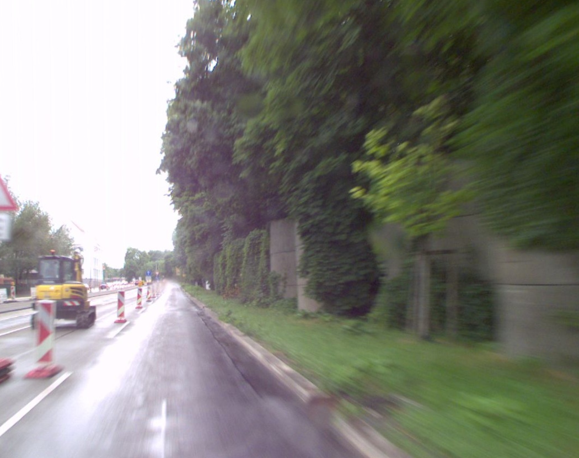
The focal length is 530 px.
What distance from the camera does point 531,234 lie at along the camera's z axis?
286 inches

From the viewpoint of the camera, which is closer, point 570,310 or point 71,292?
point 570,310

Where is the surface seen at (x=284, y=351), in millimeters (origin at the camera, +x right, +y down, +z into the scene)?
(-178, 2366, 10523)

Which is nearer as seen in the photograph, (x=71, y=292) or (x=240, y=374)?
(x=240, y=374)

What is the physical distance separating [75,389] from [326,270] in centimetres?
1107

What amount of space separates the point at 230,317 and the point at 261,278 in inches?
357

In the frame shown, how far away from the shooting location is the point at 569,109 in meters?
6.45

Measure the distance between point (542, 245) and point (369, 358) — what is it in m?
2.45

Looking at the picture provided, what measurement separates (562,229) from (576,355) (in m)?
1.40

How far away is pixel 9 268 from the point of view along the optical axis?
68888 millimetres

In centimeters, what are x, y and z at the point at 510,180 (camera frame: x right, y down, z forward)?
(262, -55, 763)

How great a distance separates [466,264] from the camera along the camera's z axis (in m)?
13.6

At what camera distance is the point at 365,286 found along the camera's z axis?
17.2m

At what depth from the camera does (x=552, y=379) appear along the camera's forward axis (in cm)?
663

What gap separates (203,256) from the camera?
5338 centimetres

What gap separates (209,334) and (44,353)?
23.0 ft

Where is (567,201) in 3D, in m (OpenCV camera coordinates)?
(2.96, -0.25, 6.94)

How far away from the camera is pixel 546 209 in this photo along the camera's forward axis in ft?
22.8

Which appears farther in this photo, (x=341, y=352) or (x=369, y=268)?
(x=369, y=268)

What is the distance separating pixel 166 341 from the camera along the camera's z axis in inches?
520

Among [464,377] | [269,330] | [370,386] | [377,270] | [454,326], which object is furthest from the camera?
[377,270]

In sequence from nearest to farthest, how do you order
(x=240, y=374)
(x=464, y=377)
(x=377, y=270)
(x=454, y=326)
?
(x=464, y=377)
(x=240, y=374)
(x=454, y=326)
(x=377, y=270)

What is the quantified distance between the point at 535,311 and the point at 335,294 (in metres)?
10.4
